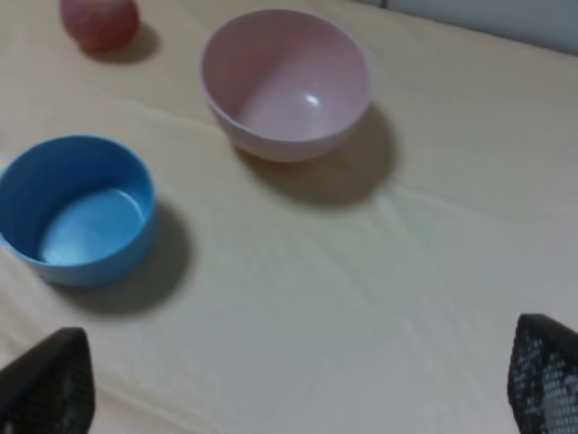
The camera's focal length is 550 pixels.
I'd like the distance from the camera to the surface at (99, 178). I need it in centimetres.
46.8cm
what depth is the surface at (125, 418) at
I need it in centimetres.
38.8cm
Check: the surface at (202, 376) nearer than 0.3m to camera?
No
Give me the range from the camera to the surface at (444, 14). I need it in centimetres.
63.2cm
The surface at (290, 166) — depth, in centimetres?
50.5cm
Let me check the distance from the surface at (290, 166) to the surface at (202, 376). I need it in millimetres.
201mm
